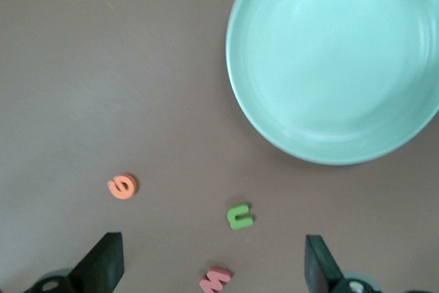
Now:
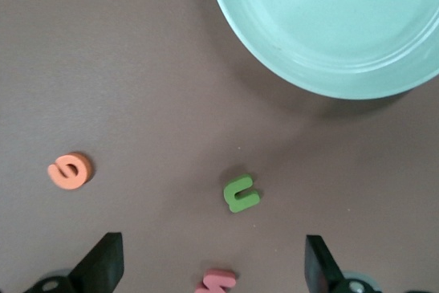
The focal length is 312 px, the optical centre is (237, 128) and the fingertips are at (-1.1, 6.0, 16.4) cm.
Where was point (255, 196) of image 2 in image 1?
[250, 220]
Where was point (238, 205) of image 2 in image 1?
[237, 225]
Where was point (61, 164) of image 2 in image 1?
[117, 181]
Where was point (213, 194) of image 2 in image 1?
[220, 214]
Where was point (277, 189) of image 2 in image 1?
[267, 215]
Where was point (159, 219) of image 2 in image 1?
[179, 227]
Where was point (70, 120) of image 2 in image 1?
[125, 152]
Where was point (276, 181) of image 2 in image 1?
[267, 210]
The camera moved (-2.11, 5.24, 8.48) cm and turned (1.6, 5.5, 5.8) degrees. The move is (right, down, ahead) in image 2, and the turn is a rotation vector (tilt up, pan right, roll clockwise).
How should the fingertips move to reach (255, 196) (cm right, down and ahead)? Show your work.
Same point in image 1: (250, 220)
Lens distortion: small
With the camera's turn undone = (250, 220) rotated by (-1.6, -5.5, -5.8) degrees = (230, 229)
Disparity in y = 229 - 196 = 33 px
Pixels from centre = 229 - 128 = 101 px
Depth = (focal length × move down - pixels from centre × move ahead) / disparity = (312 × 5.24 - 101 × 8.48) / 33 = (1634.88 - 856.48) / 33 = 778.4 / 33 = 23.6 cm
Right of the camera = (x - centre x) × depth / focal length = (255 - 237) × 23.6 / 312 = 1.4 cm
Down from the camera = (y - centre y) × depth / focal length = (196 - 128) × 23.6 / 312 = 5.1 cm
Offset = (right, down, depth) - fingertips = (1.4, 5.1, 23.6) - (-1.1, 6.0, 16.4) = (2.5, -0.9, 7.2) cm
Would the fingertips close on that exact spot? no
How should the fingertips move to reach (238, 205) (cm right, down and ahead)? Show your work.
Same point in image 1: (237, 225)
Lens distortion: small
With the camera's turn undone = (237, 225) rotated by (-1.6, -5.5, -5.8) degrees = (217, 236)
Disparity in y = 236 - 205 = 31 px
Pixels from centre = 236 - 128 = 108 px
Depth = (focal length × move down - pixels from centre × move ahead) / disparity = (312 × 5.24 - 108 × 8.48) / 31 = (1634.88 - 915.84) / 31 = 719.04 / 31 = 23.2 cm
Right of the camera = (x - centre x) × depth / focal length = (238 - 237) × 23.2 / 312 = 0.1 cm
Down from the camera = (y - centre y) × depth / focal length = (205 - 128) × 23.2 / 312 = 5.7 cm
Offset = (right, down, depth) - fingertips = (0.1, 5.7, 23.2) - (-1.1, 6.0, 16.4) = (1.2, -0.3, 6.8) cm
Would the fingertips close on that exact spot? no
